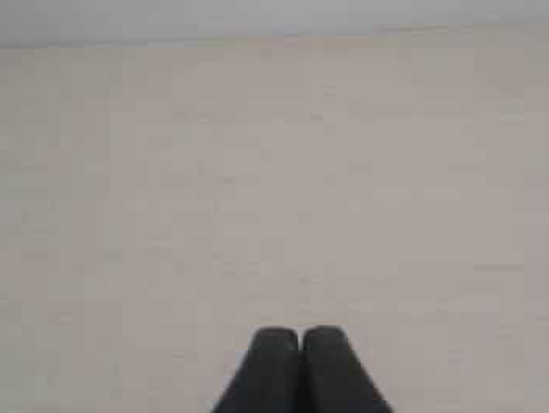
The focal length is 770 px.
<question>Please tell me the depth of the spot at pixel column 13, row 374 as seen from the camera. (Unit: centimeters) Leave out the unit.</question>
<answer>37.0</answer>
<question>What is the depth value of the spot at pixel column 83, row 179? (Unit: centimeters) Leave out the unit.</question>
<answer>50.1</answer>
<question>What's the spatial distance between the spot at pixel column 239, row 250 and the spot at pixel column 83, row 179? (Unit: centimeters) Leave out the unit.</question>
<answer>12.9</answer>
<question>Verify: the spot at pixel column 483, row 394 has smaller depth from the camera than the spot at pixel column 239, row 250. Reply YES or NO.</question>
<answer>YES.</answer>
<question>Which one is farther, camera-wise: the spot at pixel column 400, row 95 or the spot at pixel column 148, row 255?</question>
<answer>spot at pixel column 400, row 95</answer>
